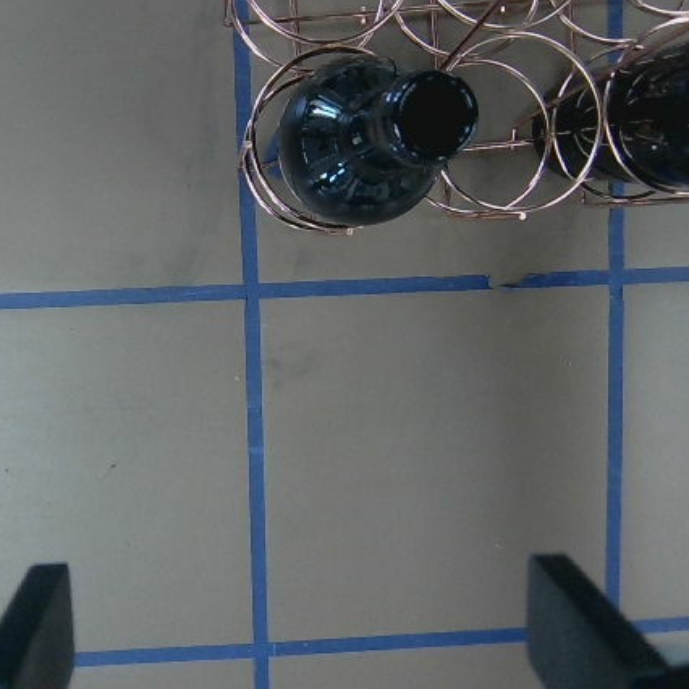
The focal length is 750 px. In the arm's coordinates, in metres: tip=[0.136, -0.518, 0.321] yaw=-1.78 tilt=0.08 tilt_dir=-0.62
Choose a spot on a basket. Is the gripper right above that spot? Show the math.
Basket: pixel (494, 10)
Where the gripper would land: (243, 379)
Error right in the picture: about 0.159 m
Error up in the picture: about 0.230 m
Picture right, in the arm's axes = (cos(yaw), sin(yaw)) = (cos(-1.78), sin(-1.78)) = (-0.208, -0.978)
Picture up, in the arm's axes = (-sin(yaw), cos(yaw)) = (0.978, -0.208)
Move = error right * picture right + error up * picture up = 0.159 * (-0.208, -0.978) + 0.230 * (0.978, -0.208) = (0.192, -0.203) m
New position = tip + move = (0.136, -0.518) + (0.192, -0.203) = (0.328, -0.721) m
Length of the move = sqrt(0.192^2 + (-0.203)^2) = 0.279 m
Lined up (within 0.02 m)? 0.279 >= 0.02, so no
